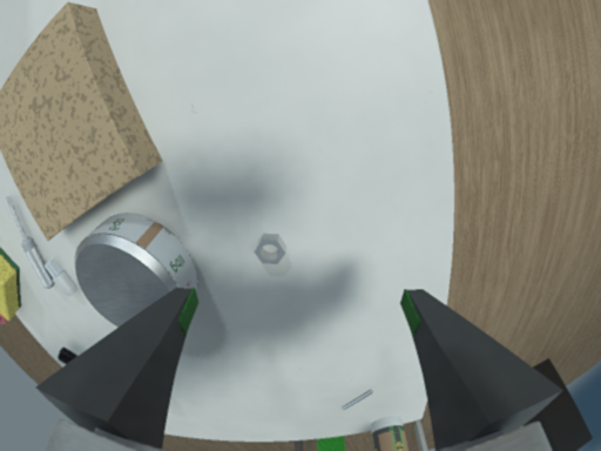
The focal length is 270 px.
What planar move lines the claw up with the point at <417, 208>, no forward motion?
Adjust 2.7 inches to the right and 0.5 inches up.
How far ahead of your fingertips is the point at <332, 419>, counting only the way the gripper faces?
Still 2.4 inches.
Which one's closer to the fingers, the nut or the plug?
the nut
